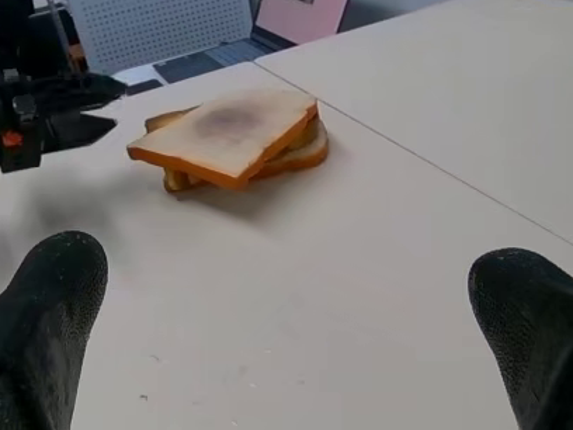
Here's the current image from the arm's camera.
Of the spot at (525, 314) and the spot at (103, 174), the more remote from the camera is the spot at (103, 174).
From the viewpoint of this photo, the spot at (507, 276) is 9.9 cm away.
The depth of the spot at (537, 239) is 34.7 cm.
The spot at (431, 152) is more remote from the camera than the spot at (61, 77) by 6.9 cm.
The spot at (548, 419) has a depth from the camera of 8.1 cm.
